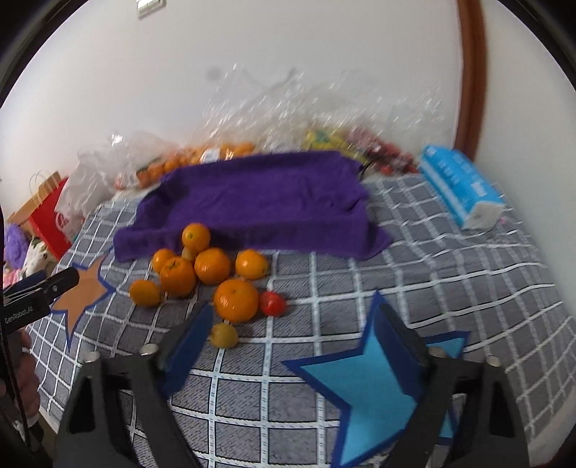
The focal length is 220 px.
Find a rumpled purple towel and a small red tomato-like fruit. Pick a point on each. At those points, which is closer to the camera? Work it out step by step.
Rumpled purple towel: at (259, 201), depth ≈ 33.4 cm
Small red tomato-like fruit: at (272, 303), depth ≈ 19.5 cm
Comparison: 19.5 < 33.4
Answer: small red tomato-like fruit
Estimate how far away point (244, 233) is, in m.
0.251
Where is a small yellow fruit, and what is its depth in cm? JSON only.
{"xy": [224, 335], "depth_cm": 17.1}
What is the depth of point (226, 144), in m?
0.438
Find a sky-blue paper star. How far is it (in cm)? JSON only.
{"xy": [374, 388], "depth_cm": 14.0}
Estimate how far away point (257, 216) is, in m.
0.307
